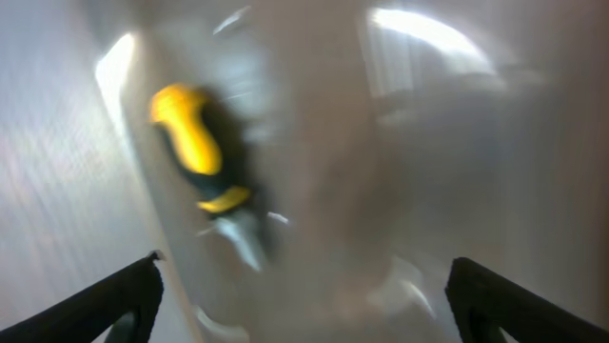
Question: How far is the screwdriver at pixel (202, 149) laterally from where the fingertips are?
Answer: For the screwdriver at pixel (202, 149): 51mm to the left.

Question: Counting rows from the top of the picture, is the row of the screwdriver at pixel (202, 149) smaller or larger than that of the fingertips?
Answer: The row number is smaller for the screwdriver at pixel (202, 149).

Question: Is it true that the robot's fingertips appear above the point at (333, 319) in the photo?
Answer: Yes.

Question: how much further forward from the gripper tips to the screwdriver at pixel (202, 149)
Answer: 74mm along the approach axis.

